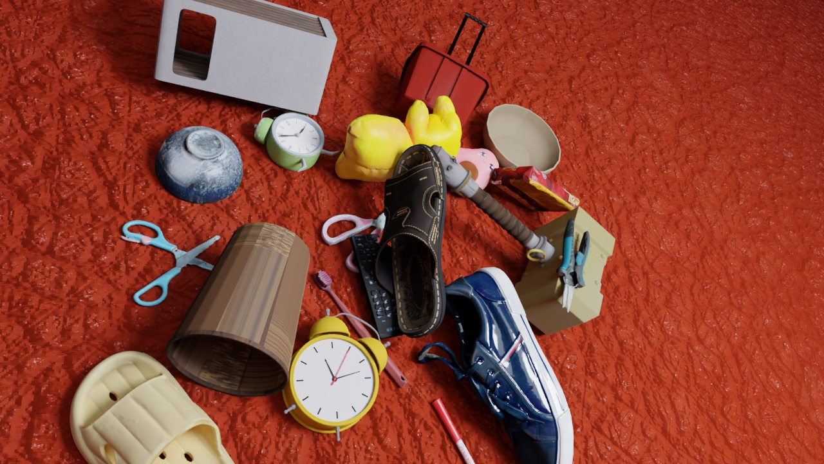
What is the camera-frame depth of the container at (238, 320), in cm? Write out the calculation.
Edge pixels: (256, 222), (223, 392)
Physical size across the view ≈ 20.2 cm
Size in pixels = √((256 − 223)² + (392 − 222)²) = 173 px
Focal length ≈ 590 px
Distance from the camera = focal length × physical size / size in pixels = 590 × 20.2 / 173 = 68.9 cm
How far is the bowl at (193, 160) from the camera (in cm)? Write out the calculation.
Edge pixels: (154, 165), (242, 165)
Physical size across the view ≈ 11.7 cm
Size in pixels = 242 − 154 = 88 px
Distance from the camera = focal length × physical size / size in pixels = 590 × 11.7 / 88 = 78.4 cm
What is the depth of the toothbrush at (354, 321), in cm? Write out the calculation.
Edge pixels: (317, 272), (405, 384)
Physical size across the view ≈ 18.9 cm
Size in pixels = √((405 − 317)² + (384 − 272)²) = 142 px
Distance from the camera = focal length × physical size / size in pixels = 590 × 18.9 / 142 = 78.5 cm
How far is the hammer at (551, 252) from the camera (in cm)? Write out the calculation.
Edge pixels: (436, 145), (550, 334)
Physical size across the view ≈ 33.3 cm
Size in pixels = √((550 − 436)² + (334 − 145)²) = 221 px
Distance from the camera = focal length × physical size / size in pixels = 590 × 33.3 / 221 = 88.9 cm
